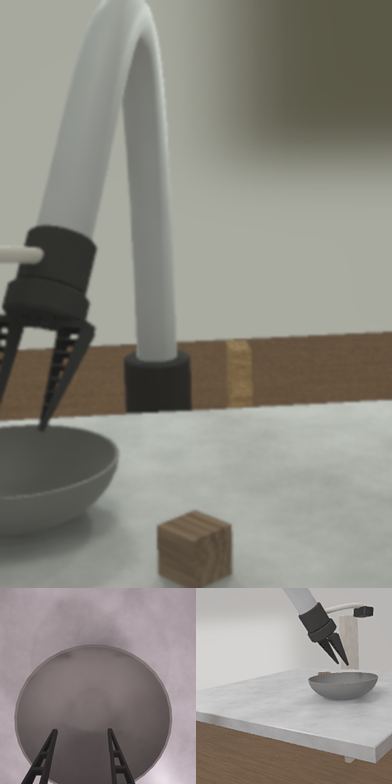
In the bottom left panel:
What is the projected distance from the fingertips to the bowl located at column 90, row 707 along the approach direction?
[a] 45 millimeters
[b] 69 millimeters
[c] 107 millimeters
[b] 69 millimeters
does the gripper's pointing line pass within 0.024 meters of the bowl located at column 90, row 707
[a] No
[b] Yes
[a] No
